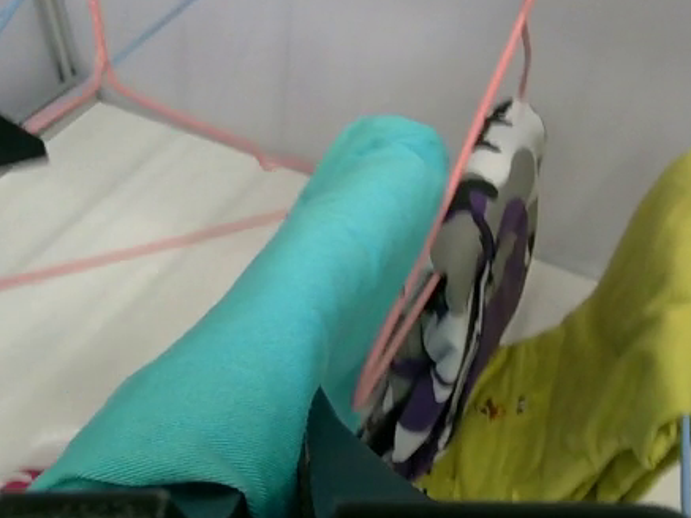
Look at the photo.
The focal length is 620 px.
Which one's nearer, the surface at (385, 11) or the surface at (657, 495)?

the surface at (657, 495)

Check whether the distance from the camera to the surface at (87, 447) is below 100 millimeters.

Yes.

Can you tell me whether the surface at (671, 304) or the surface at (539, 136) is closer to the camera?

The surface at (671, 304) is nearer.

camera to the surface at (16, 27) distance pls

Roughly 885 millimeters.

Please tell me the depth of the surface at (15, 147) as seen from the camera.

Roughly 331 millimeters.

